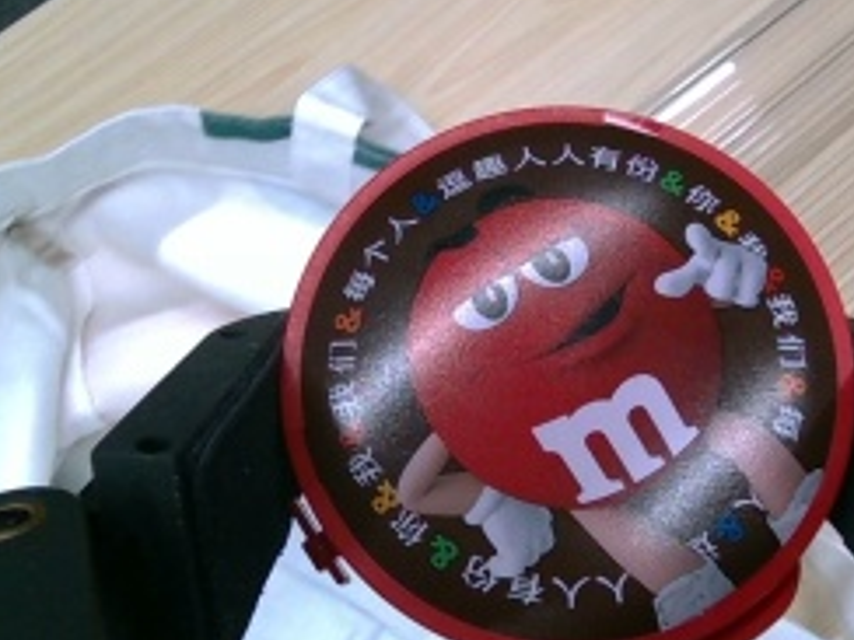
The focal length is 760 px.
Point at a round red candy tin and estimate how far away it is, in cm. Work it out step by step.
Location: (572, 389)
Edges: (285, 386), (852, 386)
Size in pixels = 852 - 285 = 567 px
Real size: about 6.1 cm
Depth = focal length * real size / size in pixels = 760 * 6.1 / 567 = 8.2 cm
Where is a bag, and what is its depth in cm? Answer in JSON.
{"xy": [134, 239], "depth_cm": 29.8}
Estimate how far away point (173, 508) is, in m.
0.067
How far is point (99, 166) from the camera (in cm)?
26.6
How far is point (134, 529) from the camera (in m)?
0.068
